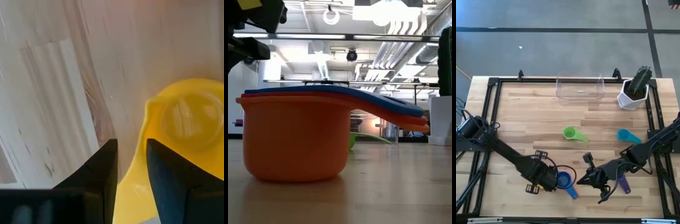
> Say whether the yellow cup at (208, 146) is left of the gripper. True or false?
false
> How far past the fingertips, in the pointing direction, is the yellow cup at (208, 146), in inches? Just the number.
1.2
